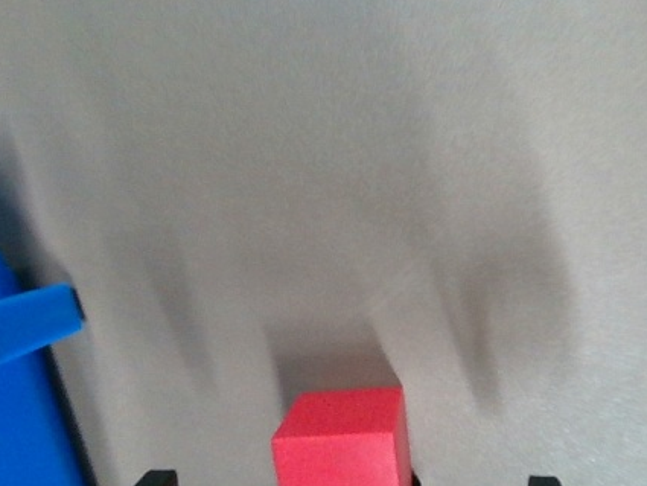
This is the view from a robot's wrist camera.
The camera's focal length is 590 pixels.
- What's the depth to pixel (130, 381) in inches? Leave out the unit.
= 8.7
- Give the depth of pixel (582, 154) relative to the camera. (in inches) Leave out the unit.
= 7.0
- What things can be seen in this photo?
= A red block, a blue object with a part sticking out, two dark tips at the bottom edge, and a plain grey surface.
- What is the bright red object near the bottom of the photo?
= It is a red cube-shaped block.
- Is the red cube at (341, 465) farther from the camera than pixel (349, 265), or is it the other way around?
= pixel (349, 265)
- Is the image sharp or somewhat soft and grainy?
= It is somewhat soft and grainy.
